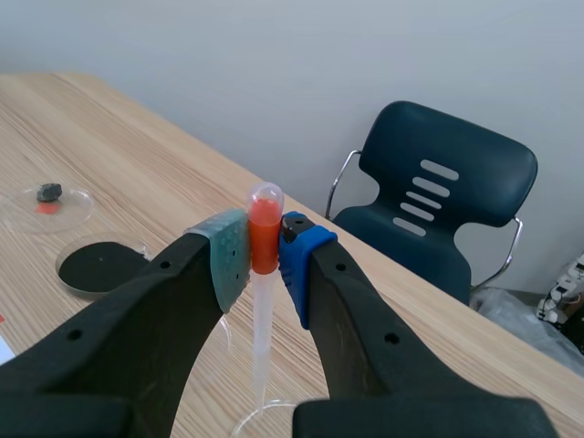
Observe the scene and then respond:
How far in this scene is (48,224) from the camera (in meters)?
0.393

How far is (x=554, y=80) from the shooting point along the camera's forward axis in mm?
1000

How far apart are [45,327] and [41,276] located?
62 millimetres

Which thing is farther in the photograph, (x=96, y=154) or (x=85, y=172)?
(x=96, y=154)

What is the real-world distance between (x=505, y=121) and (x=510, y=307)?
833 mm

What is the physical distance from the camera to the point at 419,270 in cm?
99.2

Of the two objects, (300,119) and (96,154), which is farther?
(300,119)

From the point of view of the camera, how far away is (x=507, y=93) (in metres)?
1.025

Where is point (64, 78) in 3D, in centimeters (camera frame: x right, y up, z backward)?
(-47.9, 28.4, -72.3)

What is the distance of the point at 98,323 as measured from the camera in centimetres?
6.4

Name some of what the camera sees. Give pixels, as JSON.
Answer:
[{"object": "pipette", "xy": [262, 337]}]

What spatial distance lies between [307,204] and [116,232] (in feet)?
2.876

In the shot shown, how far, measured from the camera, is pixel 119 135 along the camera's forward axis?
591 millimetres

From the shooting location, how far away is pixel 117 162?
52.5cm

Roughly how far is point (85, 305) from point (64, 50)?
2.910ft

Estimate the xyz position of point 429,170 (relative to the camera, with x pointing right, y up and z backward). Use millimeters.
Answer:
(376, 135, -1020)

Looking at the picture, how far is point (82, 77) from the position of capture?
0.750 m
